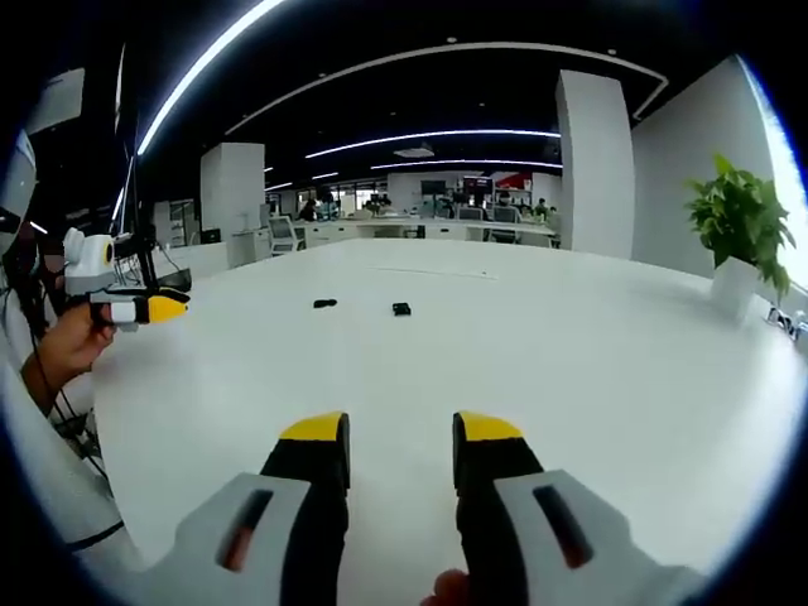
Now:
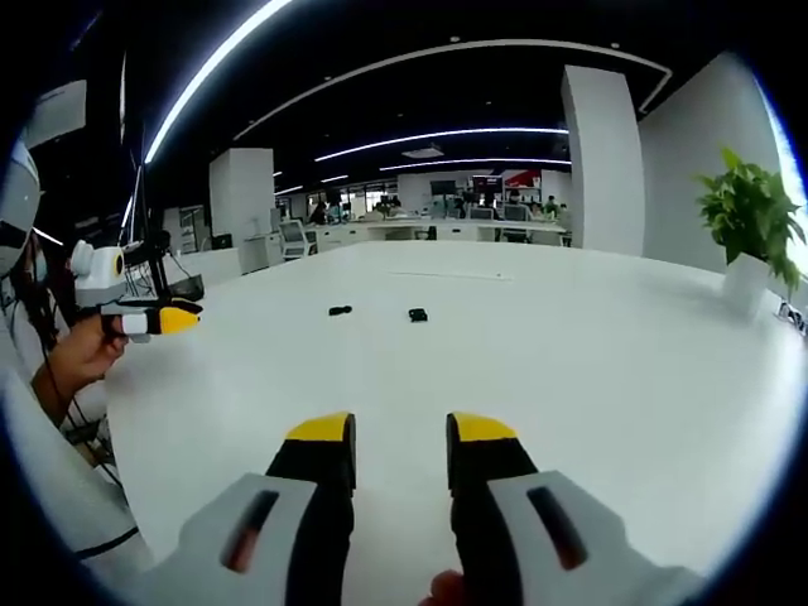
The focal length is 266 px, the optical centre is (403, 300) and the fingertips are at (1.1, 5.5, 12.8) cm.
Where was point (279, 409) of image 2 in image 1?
[266, 405]
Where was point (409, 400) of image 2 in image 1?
[396, 395]
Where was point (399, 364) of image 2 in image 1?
[385, 358]
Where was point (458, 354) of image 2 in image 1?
[445, 349]
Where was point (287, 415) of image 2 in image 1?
[275, 413]
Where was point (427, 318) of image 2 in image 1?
[411, 312]
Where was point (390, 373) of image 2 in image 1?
[376, 367]
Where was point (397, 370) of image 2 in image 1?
[383, 364]
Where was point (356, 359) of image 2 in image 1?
[342, 352]
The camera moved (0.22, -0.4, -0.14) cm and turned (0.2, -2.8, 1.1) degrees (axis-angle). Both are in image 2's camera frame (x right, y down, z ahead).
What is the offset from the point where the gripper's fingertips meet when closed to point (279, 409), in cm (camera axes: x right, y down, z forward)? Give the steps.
Same point in image 1: (266, 405)
Lens distortion: too large to triangulate
Depth by eye ≈ 17.9 cm
Right of the camera ≈ -9.7 cm
Down from the camera ≈ 8.6 cm
From the fingertips = (right, down, depth) - fingertips = (-9.7, 8.6, 17.9) - (1.1, 5.5, 12.8) = (-10.8, 3.1, 5.1) cm
If I closed now, would that point be between the fingertips? no
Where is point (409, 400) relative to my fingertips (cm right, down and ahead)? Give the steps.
Same point in image 1: (396, 395)
Lens distortion: small
With the camera's turn undone = (396, 395) rotated by (-0.2, 2.8, -1.1) degrees = (411, 396)
Shift in y = 396 - 400 = -4 px, too small to triangulate
Depth by eye ≈ 18.9 cm
Right of the camera ≈ 0.5 cm
Down from the camera ≈ 7.5 cm
From the fingertips = (right, down, depth) - fingertips = (0.5, 7.5, 18.9) - (1.1, 5.5, 12.8) = (-0.6, 2.0, 6.1) cm
If I closed now, would that point be between the fingertips? no
